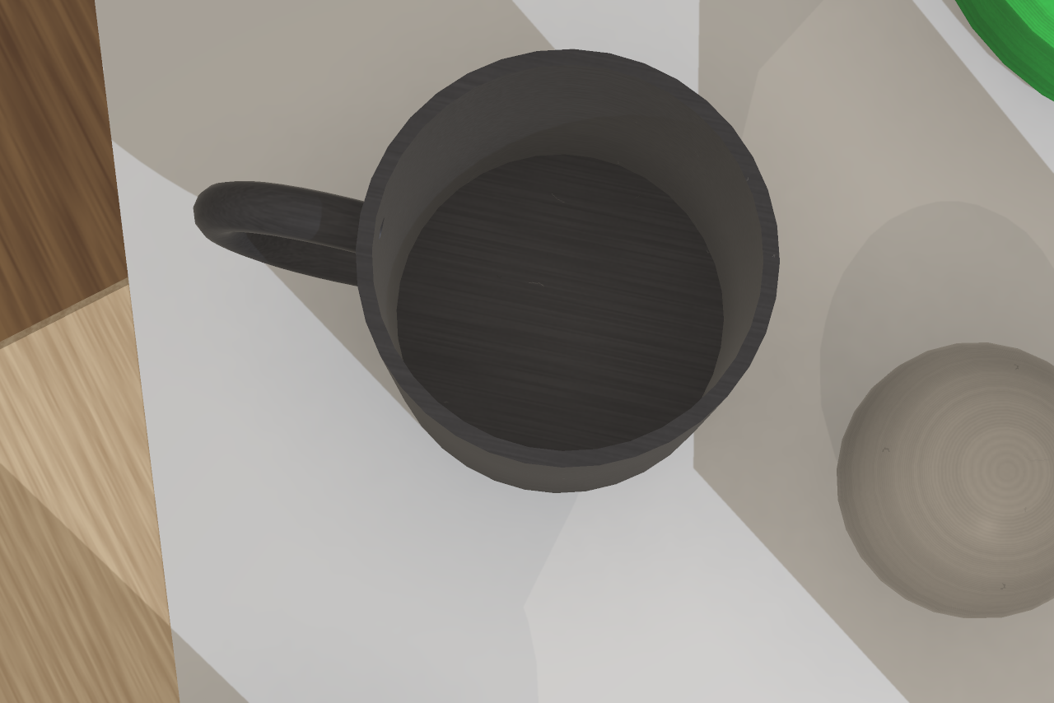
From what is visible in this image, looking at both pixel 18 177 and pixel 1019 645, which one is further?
pixel 18 177

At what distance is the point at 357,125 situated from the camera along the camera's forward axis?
47.7 centimetres

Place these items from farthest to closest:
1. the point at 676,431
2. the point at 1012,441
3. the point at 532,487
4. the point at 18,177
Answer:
the point at 18,177, the point at 532,487, the point at 1012,441, the point at 676,431

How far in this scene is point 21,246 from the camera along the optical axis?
1097 mm

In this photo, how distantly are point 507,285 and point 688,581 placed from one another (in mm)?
76

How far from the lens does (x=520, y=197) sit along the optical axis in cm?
47.1

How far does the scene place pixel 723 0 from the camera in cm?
48.0

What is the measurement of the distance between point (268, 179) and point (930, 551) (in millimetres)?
167

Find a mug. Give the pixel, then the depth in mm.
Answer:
(543, 263), 469 mm

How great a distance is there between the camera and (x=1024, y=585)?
41.9 centimetres

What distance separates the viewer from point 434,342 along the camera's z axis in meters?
0.467

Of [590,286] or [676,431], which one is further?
[590,286]

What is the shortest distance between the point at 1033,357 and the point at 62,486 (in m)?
0.209

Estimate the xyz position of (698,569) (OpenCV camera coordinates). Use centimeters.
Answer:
(3.7, 4.7, 46.5)

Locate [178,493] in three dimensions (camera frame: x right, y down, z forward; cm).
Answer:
(-7.6, 3.1, 46.6)

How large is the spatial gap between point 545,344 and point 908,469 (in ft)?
0.294

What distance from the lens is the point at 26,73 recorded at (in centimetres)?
110.8

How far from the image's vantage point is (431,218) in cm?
47.0
